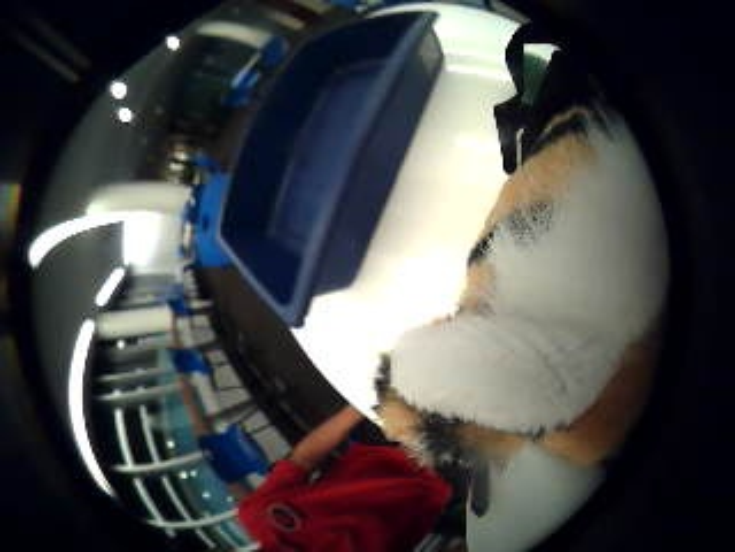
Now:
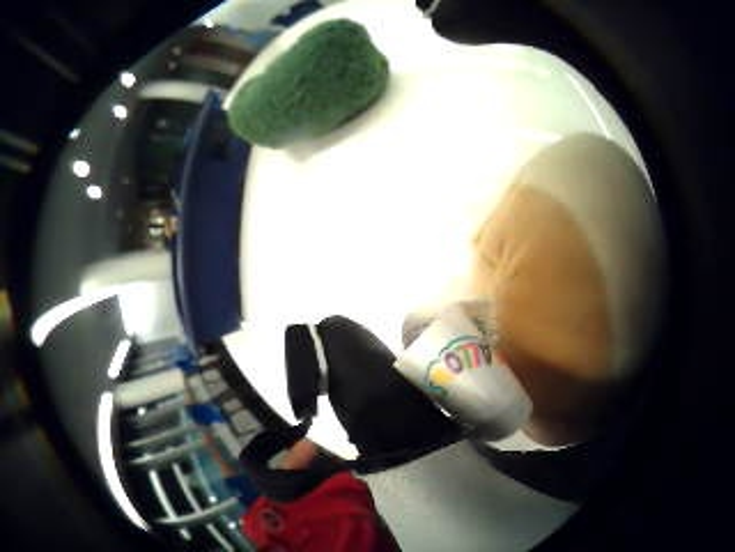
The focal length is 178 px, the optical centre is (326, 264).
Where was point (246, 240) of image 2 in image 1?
[420, 175]
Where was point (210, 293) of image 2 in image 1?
[355, 227]
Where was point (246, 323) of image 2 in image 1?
[368, 286]
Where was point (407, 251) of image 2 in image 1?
out of view
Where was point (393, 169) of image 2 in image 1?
out of view
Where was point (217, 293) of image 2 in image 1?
[360, 231]
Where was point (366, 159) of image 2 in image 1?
out of view
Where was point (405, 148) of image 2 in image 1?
out of view
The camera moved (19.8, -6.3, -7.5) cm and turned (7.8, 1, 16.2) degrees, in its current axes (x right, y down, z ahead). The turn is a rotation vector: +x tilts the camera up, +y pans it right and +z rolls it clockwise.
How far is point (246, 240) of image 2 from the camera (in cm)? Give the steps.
In image 1: (420, 175)
Lens distortion: too large to triangulate
Estimated depth ≈ 26.3 cm
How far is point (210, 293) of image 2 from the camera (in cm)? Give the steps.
In image 1: (355, 227)
Lens distortion: too large to triangulate
Estimated depth ≈ 24.4 cm
